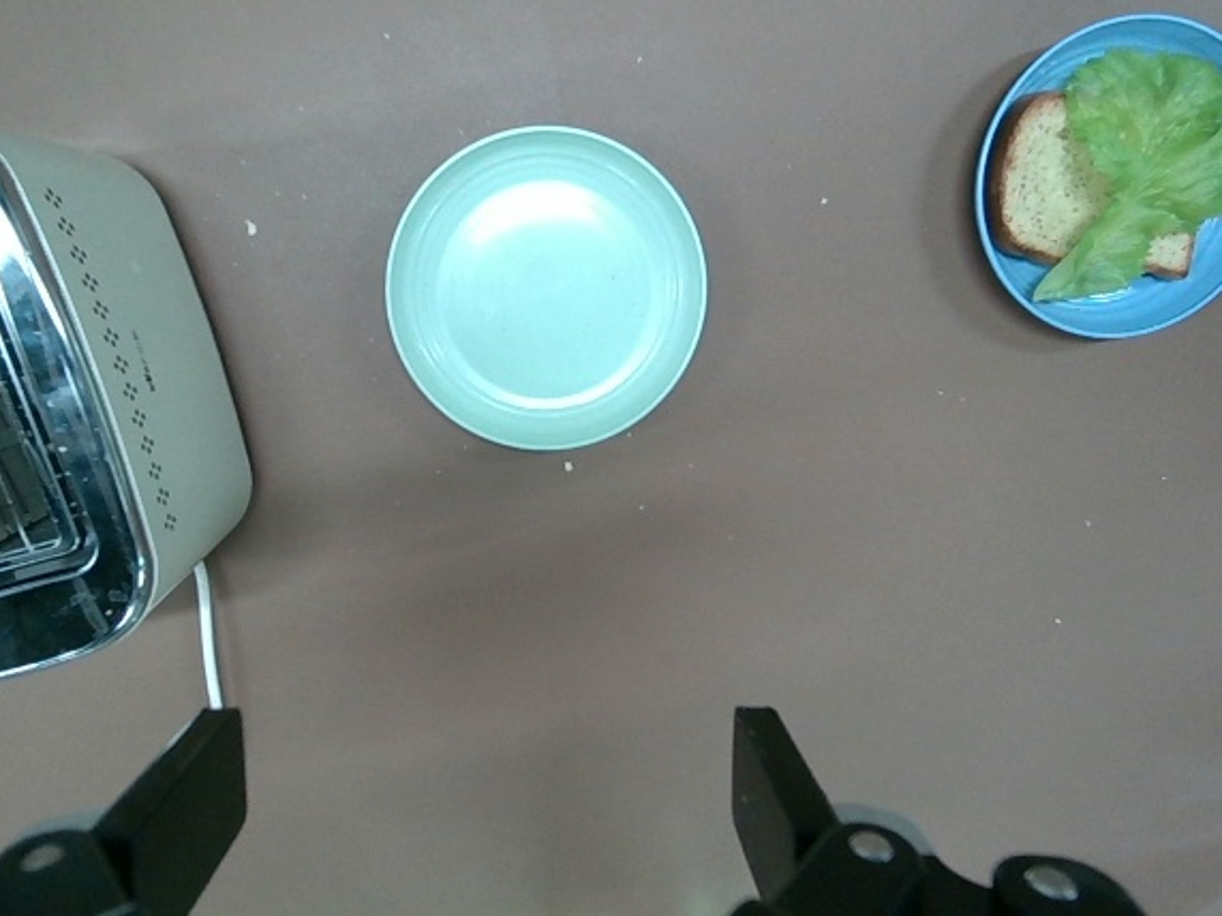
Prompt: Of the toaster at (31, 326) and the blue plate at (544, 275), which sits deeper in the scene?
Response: the blue plate

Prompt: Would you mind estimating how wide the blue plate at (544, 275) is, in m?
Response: 0.199 meters

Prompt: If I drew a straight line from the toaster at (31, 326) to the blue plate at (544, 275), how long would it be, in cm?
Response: 28.8 centimeters

